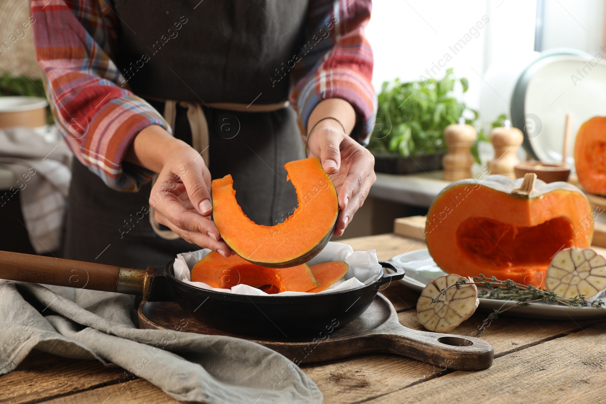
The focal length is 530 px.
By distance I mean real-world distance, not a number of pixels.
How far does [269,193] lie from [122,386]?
2.39 feet

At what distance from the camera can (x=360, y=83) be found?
1147 mm

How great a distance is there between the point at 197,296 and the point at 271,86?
0.66m

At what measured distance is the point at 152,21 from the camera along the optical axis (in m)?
1.11

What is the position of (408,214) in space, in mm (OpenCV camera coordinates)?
(490, 58, 2451)

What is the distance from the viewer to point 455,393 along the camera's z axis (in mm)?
616

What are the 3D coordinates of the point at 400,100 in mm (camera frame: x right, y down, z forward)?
(445, -466, 2422)

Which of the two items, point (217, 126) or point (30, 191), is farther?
point (30, 191)

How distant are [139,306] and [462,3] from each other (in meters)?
2.28

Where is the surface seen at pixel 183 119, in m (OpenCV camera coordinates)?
(-0.27, -0.19, 1.19)

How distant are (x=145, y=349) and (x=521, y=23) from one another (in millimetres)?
2354

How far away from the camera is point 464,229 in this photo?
1.00 metres

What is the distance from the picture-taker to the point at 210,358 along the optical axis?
2.20 ft

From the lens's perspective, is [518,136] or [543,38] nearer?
[518,136]

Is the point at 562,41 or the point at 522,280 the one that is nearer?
the point at 522,280

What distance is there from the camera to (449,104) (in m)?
2.37

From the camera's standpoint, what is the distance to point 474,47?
2660 millimetres

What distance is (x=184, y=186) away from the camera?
2.88ft

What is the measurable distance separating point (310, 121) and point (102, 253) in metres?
0.58

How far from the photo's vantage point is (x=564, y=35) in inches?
89.0

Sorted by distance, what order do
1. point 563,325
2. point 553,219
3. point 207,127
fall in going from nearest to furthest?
point 563,325, point 553,219, point 207,127

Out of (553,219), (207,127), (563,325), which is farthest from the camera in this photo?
(207,127)

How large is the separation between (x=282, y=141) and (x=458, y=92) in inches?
78.3
